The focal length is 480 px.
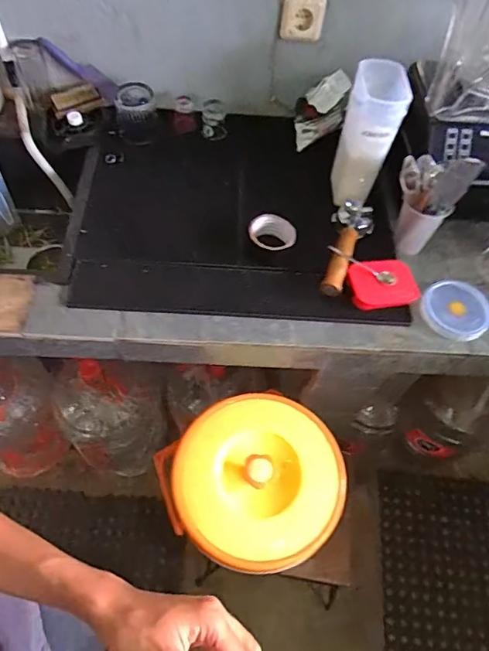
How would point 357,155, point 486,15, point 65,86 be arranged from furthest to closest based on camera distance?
1. point 65,86
2. point 357,155
3. point 486,15

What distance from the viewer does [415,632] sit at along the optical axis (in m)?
1.35

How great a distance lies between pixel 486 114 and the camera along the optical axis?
0.81 metres

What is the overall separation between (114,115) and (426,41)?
653 mm

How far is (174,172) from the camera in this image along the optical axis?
3.296 ft

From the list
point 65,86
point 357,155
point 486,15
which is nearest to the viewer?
point 486,15

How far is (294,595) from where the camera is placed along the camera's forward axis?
136.8 centimetres

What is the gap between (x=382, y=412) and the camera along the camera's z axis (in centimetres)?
130.9

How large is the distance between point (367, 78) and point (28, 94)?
0.70 meters

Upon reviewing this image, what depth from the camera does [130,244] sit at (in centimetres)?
86.9

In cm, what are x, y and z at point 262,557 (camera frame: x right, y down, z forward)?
(2.9, 37.6, 77.2)

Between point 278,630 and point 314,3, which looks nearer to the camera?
point 314,3

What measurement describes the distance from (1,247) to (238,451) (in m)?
0.72

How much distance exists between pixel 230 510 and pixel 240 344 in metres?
0.28

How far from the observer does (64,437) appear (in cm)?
134.6

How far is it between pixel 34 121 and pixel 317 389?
80.0 centimetres

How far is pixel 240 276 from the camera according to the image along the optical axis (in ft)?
2.81

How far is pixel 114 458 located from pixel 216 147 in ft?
3.23

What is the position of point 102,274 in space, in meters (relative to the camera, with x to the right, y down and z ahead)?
(-0.249, -0.090, 0.837)

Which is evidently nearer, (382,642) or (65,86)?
(65,86)

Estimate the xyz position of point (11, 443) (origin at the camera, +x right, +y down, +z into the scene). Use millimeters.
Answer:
(-658, 333, 1345)

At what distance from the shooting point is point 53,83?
3.302 feet

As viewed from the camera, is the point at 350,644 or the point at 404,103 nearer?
the point at 404,103
